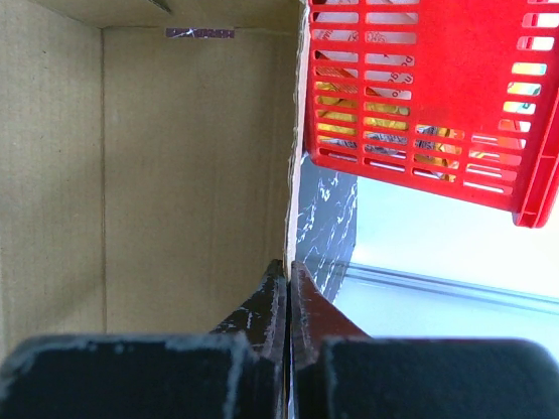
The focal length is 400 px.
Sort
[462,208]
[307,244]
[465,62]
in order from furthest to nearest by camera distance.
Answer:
[462,208] > [307,244] > [465,62]

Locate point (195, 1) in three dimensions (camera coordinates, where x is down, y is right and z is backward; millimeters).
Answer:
(-74, -30, -143)

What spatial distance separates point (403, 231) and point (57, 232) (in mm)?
720

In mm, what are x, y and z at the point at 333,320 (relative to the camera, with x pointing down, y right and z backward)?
(25, 12, -88)

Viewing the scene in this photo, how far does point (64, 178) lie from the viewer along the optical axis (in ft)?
0.527

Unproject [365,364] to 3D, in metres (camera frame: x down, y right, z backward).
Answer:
(0.013, 0.007, -0.032)

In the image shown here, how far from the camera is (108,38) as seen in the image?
169 millimetres

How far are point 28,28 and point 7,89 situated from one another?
0.023 metres

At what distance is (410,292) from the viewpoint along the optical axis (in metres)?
0.805

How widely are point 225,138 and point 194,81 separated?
27 millimetres

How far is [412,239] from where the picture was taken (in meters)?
0.793

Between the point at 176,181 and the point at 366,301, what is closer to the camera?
the point at 176,181

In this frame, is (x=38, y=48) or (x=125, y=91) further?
(x=125, y=91)

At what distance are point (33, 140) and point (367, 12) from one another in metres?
0.280

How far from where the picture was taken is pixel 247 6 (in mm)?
142

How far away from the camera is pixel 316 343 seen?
74mm

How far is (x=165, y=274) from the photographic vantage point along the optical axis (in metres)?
0.181

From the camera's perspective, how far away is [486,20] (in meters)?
0.291

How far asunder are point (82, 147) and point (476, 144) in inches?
12.35

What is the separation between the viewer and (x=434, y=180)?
0.386 metres

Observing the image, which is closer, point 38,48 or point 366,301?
point 38,48

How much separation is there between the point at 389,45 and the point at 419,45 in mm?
25

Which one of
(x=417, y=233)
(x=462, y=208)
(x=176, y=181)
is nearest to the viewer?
(x=176, y=181)
